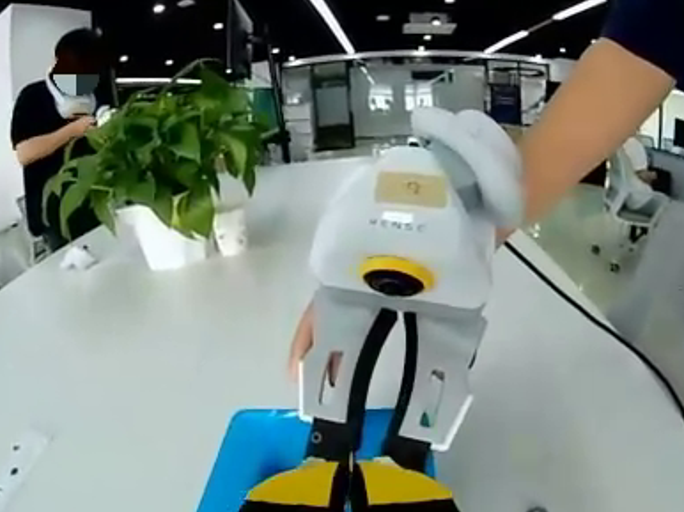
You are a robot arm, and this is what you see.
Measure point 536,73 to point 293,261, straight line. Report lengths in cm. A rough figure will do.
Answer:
618 cm
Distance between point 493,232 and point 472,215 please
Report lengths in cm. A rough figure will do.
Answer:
2 cm
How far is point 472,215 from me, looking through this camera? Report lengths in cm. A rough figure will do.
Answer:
13 cm
